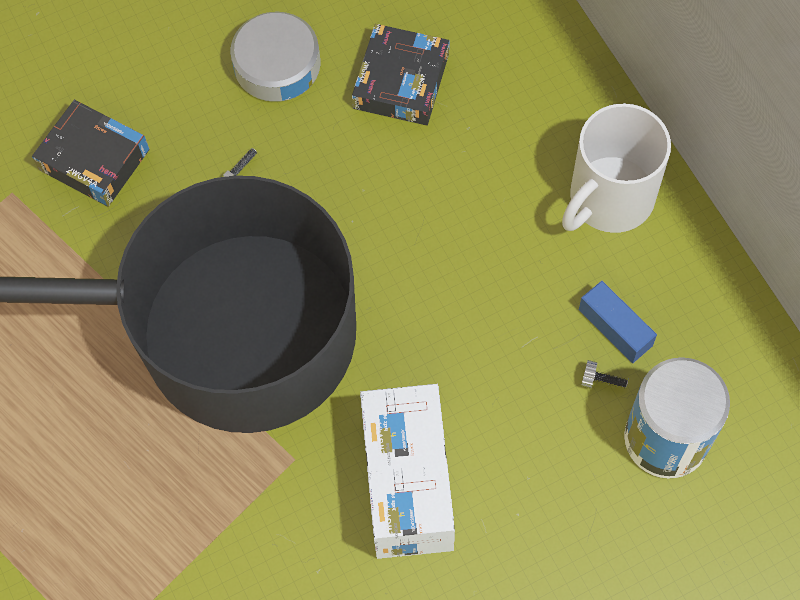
### the mug at column 618, row 156 broader than 0.036 m
(A) Yes (B) No
(A) Yes

### Need to know how long the mug at column 618, row 156 is before moving on.
(A) 0.04 m (B) 0.07 m (C) 0.12 m (D) 0.02 m
(C) 0.12 m

### To pick up the can at column 676, row 417, how wide is it across?
(A) 0.21 m (B) 0.10 m (C) 0.07 m (D) 0.15 m
(C) 0.07 m

### Work out which of the can at column 676, row 417 and the mug at column 618, row 156 is closer to the camera.
(A) the mug (B) the can
(B) the can

